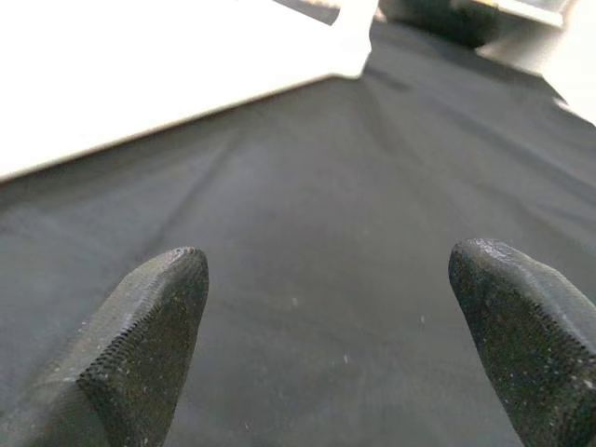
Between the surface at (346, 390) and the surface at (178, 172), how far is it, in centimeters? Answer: 16.8 centimeters
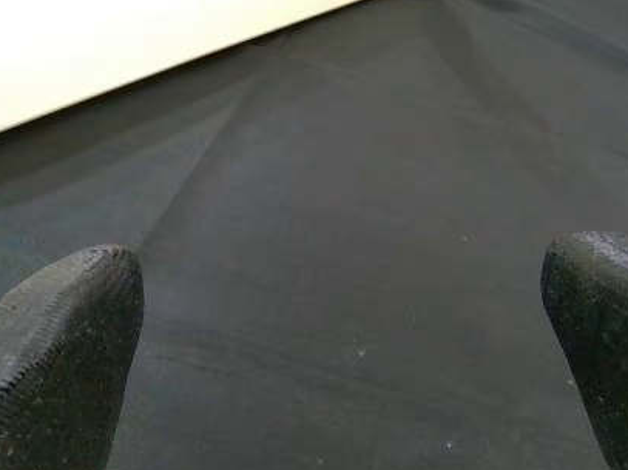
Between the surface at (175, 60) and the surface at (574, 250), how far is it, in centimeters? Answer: 24.6 centimeters
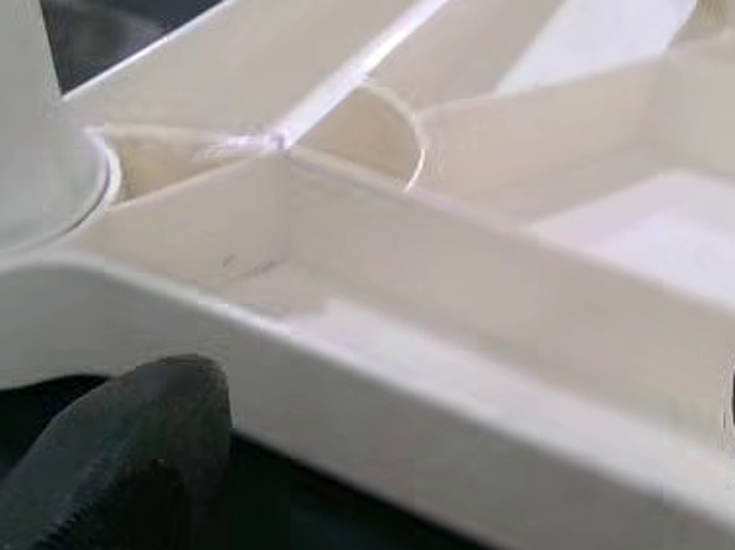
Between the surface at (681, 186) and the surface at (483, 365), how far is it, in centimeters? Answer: 9.3 centimeters
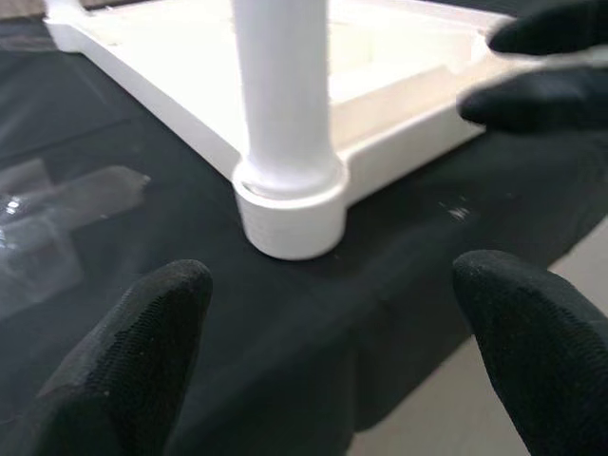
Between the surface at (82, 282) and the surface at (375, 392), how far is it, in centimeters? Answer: 16.6 centimeters
